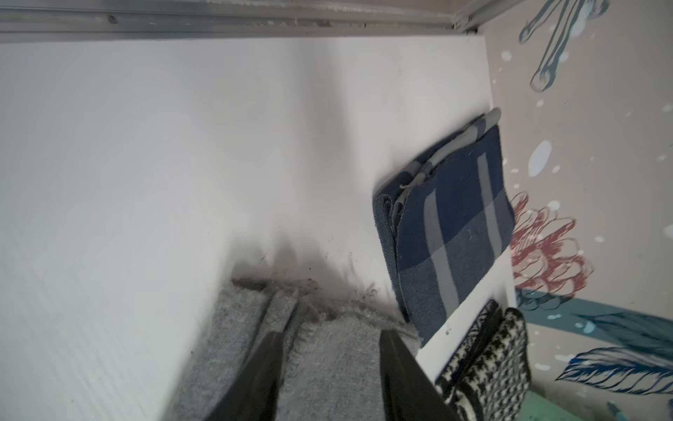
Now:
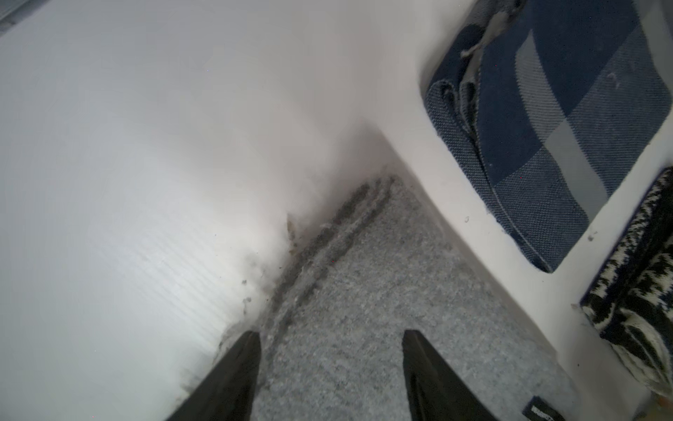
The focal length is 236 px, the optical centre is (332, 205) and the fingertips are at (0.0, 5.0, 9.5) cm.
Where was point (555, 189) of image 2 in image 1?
[432, 288]
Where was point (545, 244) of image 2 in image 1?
[421, 324]
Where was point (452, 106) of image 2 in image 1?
[388, 211]
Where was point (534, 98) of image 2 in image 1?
[430, 226]
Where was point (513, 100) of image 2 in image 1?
[419, 223]
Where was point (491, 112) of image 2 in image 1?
[407, 225]
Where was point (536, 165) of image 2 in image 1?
[425, 267]
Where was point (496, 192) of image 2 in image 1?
[400, 277]
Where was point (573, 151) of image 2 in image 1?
[445, 267]
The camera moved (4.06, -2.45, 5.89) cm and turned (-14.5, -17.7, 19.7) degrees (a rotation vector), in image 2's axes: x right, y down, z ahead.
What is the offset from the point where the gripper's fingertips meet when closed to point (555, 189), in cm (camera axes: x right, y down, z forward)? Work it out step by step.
Match in image 1: (432, 288)
Lens distortion: small, but non-square pixels can throw off triangulation
Depth ≈ 20.9 cm
Right of the camera = (x - centre x) * depth / focal length = (555 - 332) * 20.9 / 236 = 19.7 cm
Down from the camera = (y - centre y) * depth / focal length = (189 - 205) * 20.9 / 236 = -1.4 cm
From the fingertips = (right, down, depth) - fingertips = (19.7, -1.4, 20.9) - (0.0, 5.0, 9.5) = (19.7, -6.4, 11.4) cm
Between the fingers? no
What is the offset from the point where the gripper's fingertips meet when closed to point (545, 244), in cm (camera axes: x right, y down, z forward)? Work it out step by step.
Match in image 1: (421, 324)
Lens distortion: small, but non-square pixels can throw off triangulation
Depth ≈ 21.7 cm
Right of the camera ≈ 19.6 cm
Down from the camera ≈ 3.3 cm
From the fingertips = (right, down, depth) - fingertips = (19.6, 3.3, 21.7) - (0.0, 5.0, 9.5) = (19.6, -1.7, 12.2) cm
Between the fingers? no
